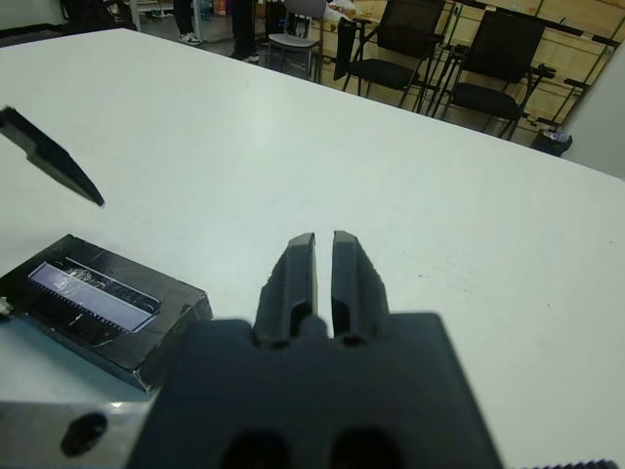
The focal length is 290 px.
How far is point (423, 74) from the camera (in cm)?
204.5
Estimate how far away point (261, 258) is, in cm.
22.9
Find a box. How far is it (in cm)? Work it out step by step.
Pixel: (113, 310)
Endpoints: (76, 351), (127, 259)
Size in the image = sqrt((127 - 76)**2 + (351 - 259)**2) = 105 px
Physical size ~ 5.8 cm
Distance = focal length * physical size / size in the image = 290 * 5.8 / 105 = 16.0 cm
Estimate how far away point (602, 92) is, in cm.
166.7
